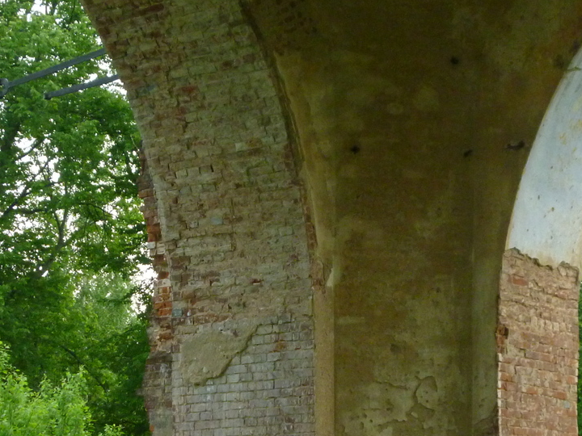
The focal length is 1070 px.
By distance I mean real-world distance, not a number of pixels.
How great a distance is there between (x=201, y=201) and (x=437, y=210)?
156 centimetres

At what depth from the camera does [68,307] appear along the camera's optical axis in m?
17.5

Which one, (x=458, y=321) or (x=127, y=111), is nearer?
(x=458, y=321)

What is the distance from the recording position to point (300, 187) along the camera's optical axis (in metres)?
6.84

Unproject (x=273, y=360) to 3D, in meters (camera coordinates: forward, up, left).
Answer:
(6.78, -0.91, 0.11)

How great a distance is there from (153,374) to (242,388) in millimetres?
1188

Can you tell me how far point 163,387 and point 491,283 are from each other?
96.4 inches

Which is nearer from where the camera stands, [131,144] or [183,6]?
[183,6]

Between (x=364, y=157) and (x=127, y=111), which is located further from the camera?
(x=127, y=111)

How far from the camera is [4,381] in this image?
12.7 m

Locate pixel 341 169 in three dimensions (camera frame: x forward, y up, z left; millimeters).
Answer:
(7069, 318, -333)

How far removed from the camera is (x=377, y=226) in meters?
7.07

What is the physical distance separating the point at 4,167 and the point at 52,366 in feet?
10.5

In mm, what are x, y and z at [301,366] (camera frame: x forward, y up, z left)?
(6680, -931, -69)

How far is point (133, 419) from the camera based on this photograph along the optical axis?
16758 millimetres

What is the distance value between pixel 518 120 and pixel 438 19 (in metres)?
0.84

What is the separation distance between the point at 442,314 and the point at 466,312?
163mm

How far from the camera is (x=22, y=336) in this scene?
1593 centimetres

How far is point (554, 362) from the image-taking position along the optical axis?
736 cm

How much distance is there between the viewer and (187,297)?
7.17 m

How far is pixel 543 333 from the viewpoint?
7.29 meters
